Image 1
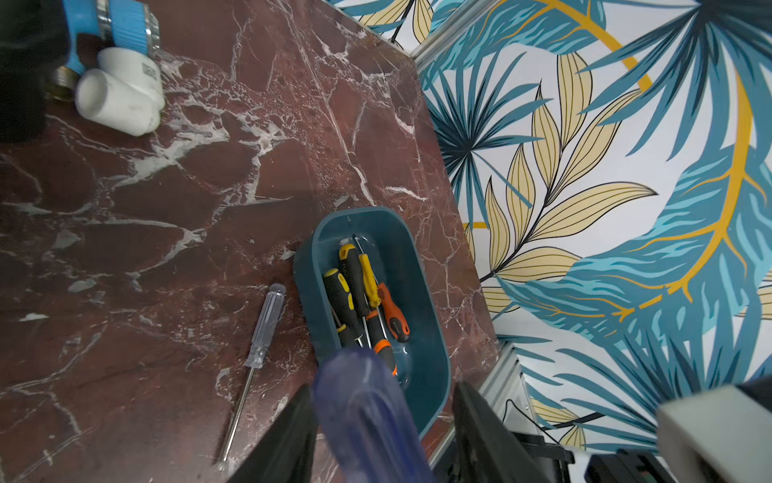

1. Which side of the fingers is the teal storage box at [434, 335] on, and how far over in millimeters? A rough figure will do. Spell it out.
Right by sixty-eight millimetres.
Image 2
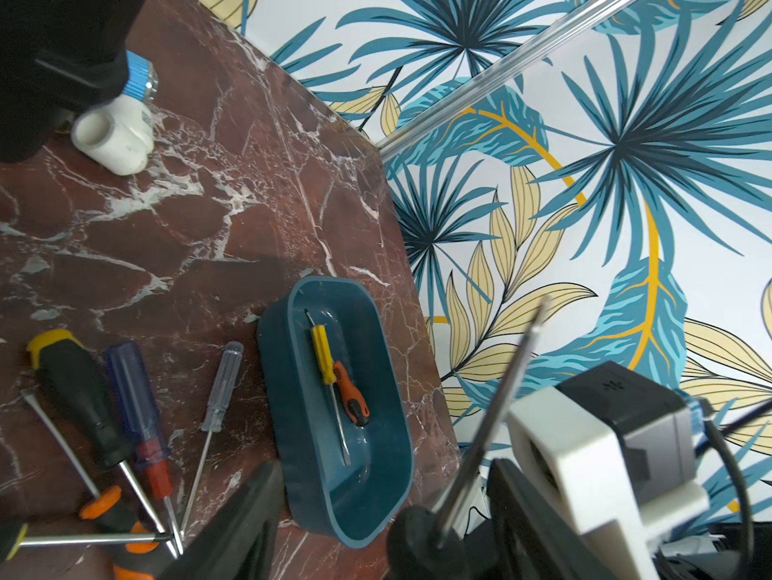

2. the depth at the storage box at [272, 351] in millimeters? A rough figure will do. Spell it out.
Three hundred fifteen millimetres.
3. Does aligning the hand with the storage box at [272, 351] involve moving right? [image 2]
Nope.
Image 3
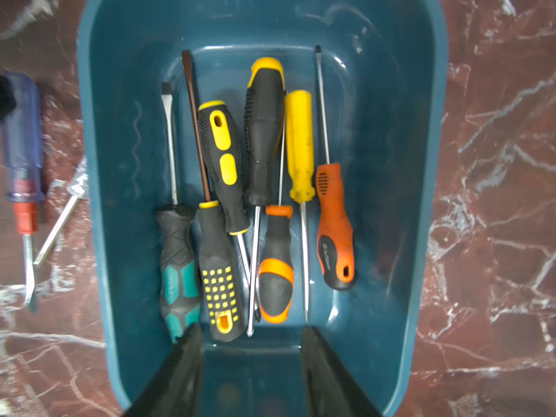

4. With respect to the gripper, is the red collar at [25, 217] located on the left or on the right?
Left.
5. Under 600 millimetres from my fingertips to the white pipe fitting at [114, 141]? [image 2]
Yep.
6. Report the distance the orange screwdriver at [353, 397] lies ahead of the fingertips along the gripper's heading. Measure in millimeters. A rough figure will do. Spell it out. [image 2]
Two hundred forty-five millimetres.
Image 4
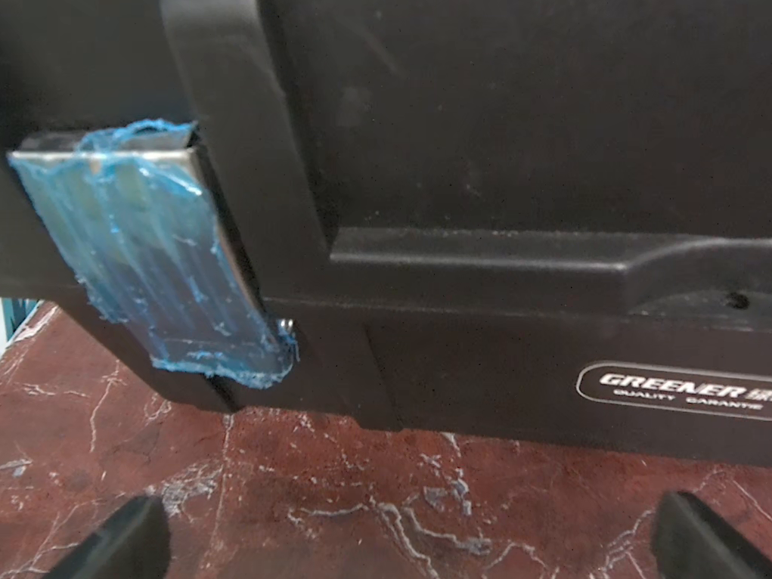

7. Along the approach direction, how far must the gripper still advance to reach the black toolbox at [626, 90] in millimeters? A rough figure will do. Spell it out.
Nineteen millimetres.
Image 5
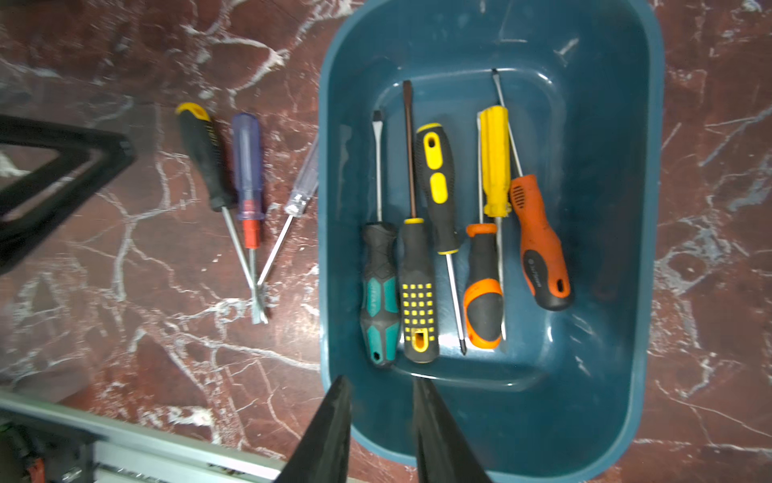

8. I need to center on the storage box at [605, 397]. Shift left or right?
Right.
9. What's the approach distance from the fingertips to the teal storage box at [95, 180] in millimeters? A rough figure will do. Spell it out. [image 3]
Forty-two millimetres.
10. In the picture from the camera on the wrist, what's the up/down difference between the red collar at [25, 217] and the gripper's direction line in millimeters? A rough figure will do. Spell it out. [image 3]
Up by four millimetres.
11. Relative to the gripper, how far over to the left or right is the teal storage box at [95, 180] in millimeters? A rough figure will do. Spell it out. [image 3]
Left by seventy-five millimetres.
